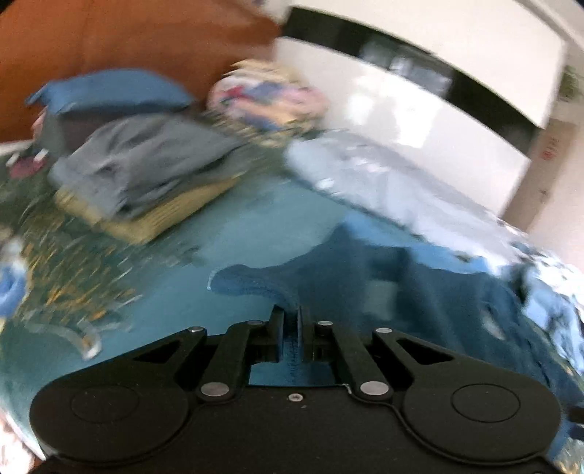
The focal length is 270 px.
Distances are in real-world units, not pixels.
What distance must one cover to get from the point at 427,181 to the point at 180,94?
106.4cm

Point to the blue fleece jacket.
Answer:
(255, 282)

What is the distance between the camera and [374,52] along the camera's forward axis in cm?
146.7

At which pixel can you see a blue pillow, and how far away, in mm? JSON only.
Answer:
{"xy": [109, 91], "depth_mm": 387}

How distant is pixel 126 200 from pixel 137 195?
0.017 metres

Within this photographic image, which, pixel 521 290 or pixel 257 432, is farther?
pixel 521 290

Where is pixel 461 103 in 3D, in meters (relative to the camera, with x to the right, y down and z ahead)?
(1.147, -0.991, 1.469)

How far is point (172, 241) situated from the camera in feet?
1.054

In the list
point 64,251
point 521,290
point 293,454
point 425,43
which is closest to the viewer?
point 293,454

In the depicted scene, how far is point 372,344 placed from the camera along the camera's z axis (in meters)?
0.091

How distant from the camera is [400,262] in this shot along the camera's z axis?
16.15 inches

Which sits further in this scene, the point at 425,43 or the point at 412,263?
the point at 425,43

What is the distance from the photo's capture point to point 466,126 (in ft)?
5.025

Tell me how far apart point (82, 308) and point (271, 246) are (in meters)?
0.266

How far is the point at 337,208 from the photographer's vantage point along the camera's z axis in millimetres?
610

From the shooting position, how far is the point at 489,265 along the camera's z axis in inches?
23.95

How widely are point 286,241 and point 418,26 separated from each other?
193.2cm

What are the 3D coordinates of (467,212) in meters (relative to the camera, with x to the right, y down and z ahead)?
(0.589, -0.109, 0.808)

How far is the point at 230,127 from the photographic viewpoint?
0.895 metres
